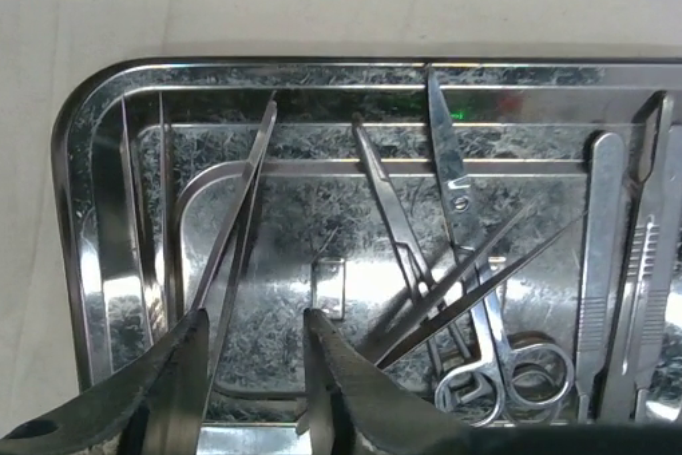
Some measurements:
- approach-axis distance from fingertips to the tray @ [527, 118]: 65mm
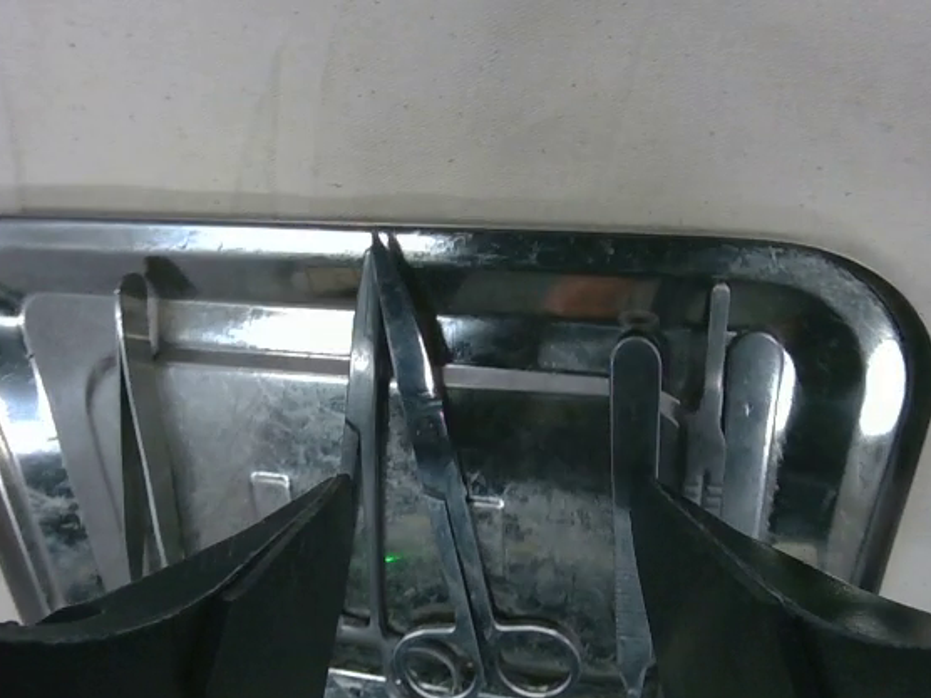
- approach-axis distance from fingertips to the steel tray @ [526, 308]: 31mm
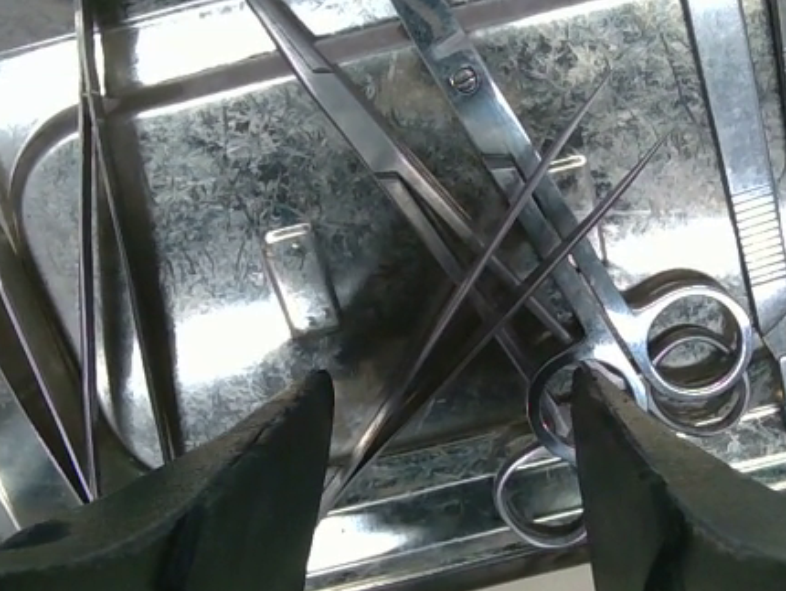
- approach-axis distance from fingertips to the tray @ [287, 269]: 21mm
